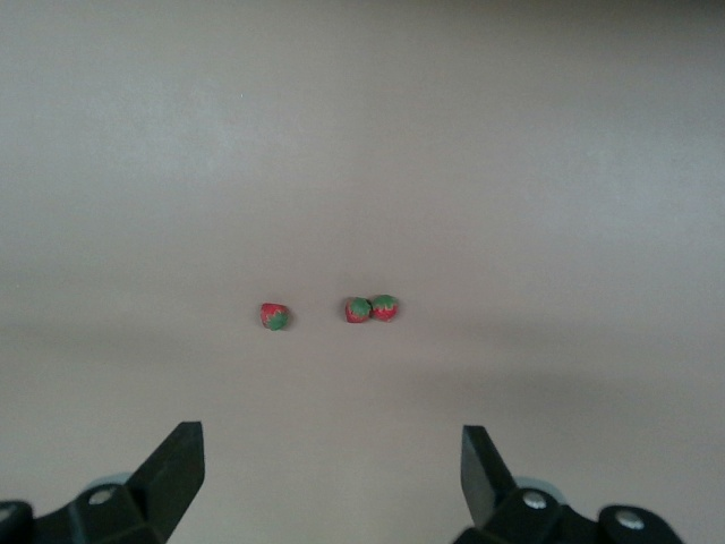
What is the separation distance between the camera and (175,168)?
531 millimetres

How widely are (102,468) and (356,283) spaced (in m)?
0.426

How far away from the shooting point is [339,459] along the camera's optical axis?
23.00 inches

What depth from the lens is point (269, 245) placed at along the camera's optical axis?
547mm

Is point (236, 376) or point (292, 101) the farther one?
point (236, 376)

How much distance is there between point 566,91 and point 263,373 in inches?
20.10

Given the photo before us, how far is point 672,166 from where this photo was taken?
0.529 metres

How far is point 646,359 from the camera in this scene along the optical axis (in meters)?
0.567

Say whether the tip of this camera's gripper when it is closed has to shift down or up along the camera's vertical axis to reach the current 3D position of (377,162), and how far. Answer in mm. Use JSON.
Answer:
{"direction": "up", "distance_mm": 194}

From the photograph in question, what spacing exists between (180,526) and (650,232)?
728 mm

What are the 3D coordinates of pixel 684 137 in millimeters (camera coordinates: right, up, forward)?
(385, 164, 524)

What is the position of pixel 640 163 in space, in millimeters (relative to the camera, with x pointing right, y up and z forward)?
(335, 134, 529)

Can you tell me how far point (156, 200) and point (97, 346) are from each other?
0.207 meters

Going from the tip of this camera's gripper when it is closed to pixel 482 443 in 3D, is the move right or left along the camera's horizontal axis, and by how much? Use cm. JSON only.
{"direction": "right", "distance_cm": 4.6}

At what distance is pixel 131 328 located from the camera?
56.0cm

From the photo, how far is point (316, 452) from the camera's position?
58.3 cm

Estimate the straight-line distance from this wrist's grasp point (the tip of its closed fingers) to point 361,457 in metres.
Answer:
0.459

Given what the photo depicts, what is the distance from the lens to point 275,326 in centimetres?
54.6

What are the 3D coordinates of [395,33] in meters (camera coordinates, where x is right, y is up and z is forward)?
(0.035, 0.279, 0.506)

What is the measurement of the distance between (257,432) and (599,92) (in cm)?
60.2

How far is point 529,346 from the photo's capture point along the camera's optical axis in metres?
0.564

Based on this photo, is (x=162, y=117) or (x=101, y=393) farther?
(x=101, y=393)

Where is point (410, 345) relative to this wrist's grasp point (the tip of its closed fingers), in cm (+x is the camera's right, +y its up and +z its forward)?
(6.9, -3.2, 40.1)

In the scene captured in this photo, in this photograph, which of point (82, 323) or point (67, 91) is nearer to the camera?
point (67, 91)

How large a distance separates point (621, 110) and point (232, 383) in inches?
23.18
